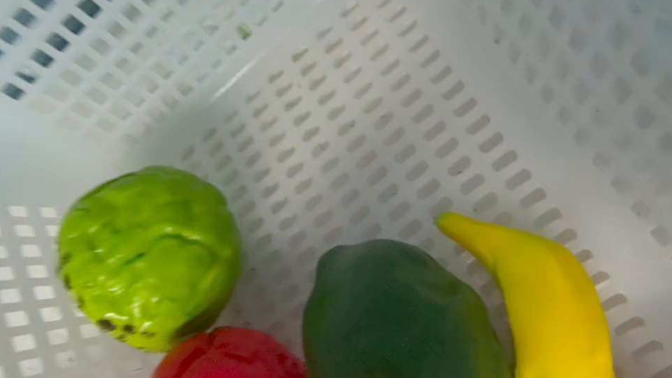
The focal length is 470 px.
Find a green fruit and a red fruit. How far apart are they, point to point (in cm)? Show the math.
Green fruit: pixel (147, 239), depth ≈ 18.5 cm
Red fruit: pixel (231, 375), depth ≈ 17.2 cm
Offset across the image ≈ 5.8 cm
Depth offset = 18.5 - 17.2 = 1.3 cm
Total distance = √(offset across the image² + depth offset²) = √(5.8² + 1.3²) = 5.9 cm
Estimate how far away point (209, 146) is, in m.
0.260
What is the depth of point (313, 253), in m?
0.229
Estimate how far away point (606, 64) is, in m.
0.147
